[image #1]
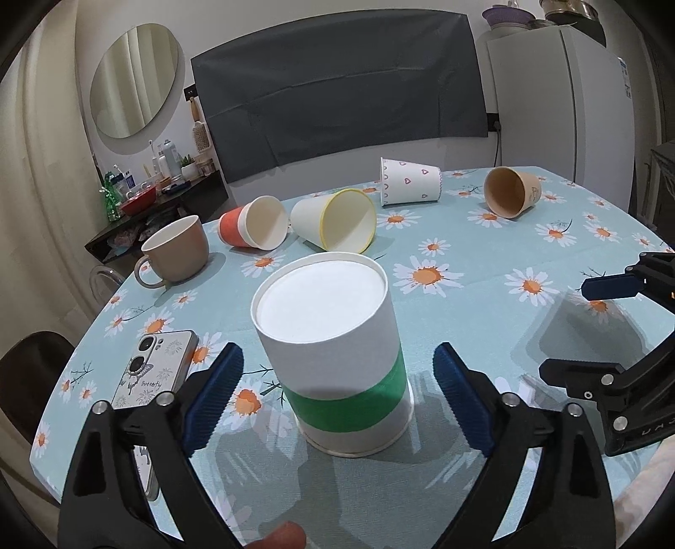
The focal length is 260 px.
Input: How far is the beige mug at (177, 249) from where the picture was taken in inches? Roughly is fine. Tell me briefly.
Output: 12 inches.
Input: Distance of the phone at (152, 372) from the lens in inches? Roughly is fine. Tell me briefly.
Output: 7 inches from the camera.
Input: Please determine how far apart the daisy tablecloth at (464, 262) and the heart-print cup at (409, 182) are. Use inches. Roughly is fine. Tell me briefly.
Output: ~6 inches
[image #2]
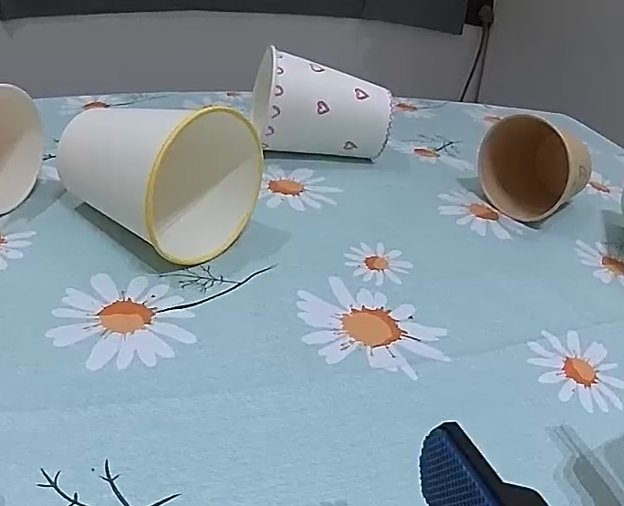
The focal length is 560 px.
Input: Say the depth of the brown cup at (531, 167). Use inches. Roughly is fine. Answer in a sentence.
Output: That's 16 inches.
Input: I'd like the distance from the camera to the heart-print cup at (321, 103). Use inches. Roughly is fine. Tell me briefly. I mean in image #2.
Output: 14 inches from the camera.
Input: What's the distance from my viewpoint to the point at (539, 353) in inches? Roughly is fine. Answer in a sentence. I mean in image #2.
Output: That's 10 inches.
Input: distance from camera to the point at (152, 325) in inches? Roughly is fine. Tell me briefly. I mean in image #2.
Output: 9 inches from the camera.
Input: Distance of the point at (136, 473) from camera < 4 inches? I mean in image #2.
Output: no
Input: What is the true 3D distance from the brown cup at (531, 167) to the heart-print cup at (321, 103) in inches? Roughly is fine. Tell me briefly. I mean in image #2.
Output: Roughly 7 inches in a straight line.
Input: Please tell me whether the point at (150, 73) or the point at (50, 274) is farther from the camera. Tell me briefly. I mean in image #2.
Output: Probably the point at (150, 73).
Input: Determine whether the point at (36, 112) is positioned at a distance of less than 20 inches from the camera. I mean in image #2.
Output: yes
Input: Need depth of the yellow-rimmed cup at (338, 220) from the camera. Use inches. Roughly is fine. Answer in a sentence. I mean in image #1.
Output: The depth is 11 inches.
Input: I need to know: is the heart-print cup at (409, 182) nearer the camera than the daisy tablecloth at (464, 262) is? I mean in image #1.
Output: no
